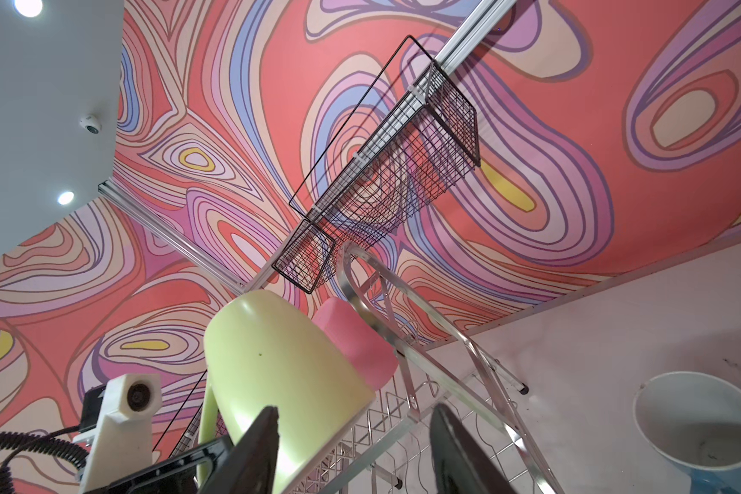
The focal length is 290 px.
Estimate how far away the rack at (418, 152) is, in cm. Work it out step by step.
Physical span ≈ 21.6 cm
Edges: (329, 142), (418, 210)
Span in pixels = sqrt((418 - 329)^2 + (210 - 142)^2) = 112 px
Distance from the camera = focal length * physical span / span in pixels = 290 * 21.6 / 112 = 55.9 cm
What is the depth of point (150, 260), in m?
0.820
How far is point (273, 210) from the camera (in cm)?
71.1
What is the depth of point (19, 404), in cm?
56.7
